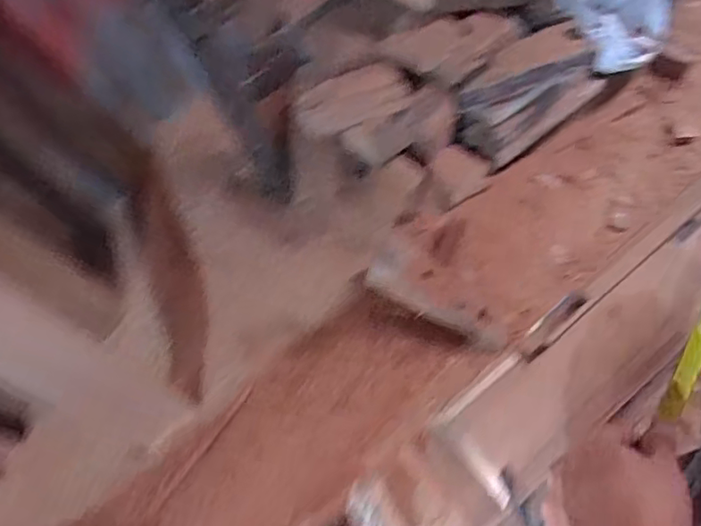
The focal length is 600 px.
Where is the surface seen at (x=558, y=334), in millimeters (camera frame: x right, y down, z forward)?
(185, 64, 507)

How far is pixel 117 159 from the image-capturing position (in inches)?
42.23

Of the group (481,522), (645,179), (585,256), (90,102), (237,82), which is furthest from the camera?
(645,179)

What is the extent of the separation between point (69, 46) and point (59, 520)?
0.78 metres

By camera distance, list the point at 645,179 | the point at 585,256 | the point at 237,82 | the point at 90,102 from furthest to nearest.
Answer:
the point at 645,179 → the point at 585,256 → the point at 237,82 → the point at 90,102

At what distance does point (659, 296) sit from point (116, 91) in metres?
0.87

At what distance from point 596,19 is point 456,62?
451 mm

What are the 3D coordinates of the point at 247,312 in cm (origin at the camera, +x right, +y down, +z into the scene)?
(-18.6, 9.5, 120.2)

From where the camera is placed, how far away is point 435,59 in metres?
1.18

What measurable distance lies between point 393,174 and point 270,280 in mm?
315

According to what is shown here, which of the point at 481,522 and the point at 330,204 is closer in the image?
the point at 481,522

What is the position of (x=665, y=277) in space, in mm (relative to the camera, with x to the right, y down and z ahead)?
(280, 13, 492)

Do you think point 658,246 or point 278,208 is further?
point 278,208

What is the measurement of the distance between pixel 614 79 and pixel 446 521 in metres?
1.33

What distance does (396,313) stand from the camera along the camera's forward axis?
1.14m

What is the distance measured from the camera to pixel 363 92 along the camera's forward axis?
1094 millimetres

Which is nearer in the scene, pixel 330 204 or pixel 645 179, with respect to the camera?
pixel 330 204

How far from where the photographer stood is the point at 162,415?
1065 millimetres

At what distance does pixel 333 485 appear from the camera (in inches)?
40.35

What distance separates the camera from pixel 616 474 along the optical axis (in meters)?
0.34

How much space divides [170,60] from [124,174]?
0.678 ft

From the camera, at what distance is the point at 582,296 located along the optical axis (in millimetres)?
511

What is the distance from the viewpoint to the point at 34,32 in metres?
0.92
